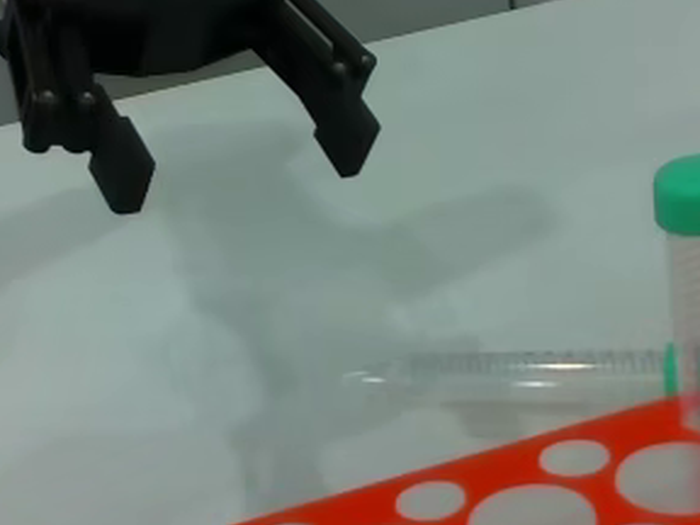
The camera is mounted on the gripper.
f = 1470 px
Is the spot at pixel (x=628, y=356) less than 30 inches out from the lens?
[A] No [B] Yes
[B]
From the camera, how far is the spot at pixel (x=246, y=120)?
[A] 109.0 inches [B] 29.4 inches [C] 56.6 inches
[B]
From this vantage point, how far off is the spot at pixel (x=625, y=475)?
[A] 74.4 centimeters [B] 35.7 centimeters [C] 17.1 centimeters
[B]
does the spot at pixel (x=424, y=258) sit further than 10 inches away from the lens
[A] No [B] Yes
[B]
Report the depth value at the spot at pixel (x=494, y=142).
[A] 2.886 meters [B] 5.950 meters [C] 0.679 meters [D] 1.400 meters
[C]
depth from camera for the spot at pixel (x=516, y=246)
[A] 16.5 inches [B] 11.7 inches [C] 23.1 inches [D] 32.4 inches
[C]
